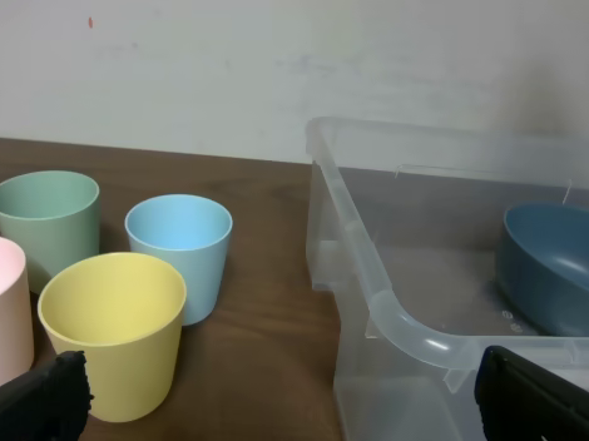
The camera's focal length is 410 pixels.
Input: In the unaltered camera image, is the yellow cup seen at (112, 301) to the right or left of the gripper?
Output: Left
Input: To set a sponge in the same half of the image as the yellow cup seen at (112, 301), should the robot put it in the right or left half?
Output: Left
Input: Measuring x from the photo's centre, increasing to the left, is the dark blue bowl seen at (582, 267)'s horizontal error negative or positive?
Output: Negative
